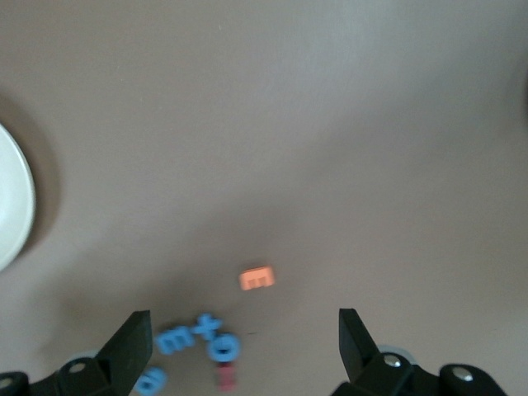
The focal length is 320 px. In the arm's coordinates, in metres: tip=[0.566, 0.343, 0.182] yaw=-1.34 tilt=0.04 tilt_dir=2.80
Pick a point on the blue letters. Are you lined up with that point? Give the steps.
Blue letters: at (182, 337)
Where the gripper would land: (258, 228)
Gap right in the picture ≈ -0.089 m
Gap up in the picture ≈ -0.125 m
Picture right, in the arm's axes = (cos(yaw), sin(yaw)) = (cos(-1.34), sin(-1.34)) = (0.229, -0.973)
Picture up, in the arm's axes = (-sin(yaw), cos(yaw)) = (0.973, 0.229)
Move = gap right * picture right + gap up * picture up = -0.089 * (0.229, -0.973) + (-0.125) * (0.973, 0.229) = (-0.142, 0.058) m
New position = tip + move = (0.566, 0.343) + (-0.142, 0.058) = (0.424, 0.401) m
Distance to move = sqrt((-0.142)^2 + 0.058^2) = 0.153 m
Lined up (within 0.02 m)? 0.153 >= 0.02, so no
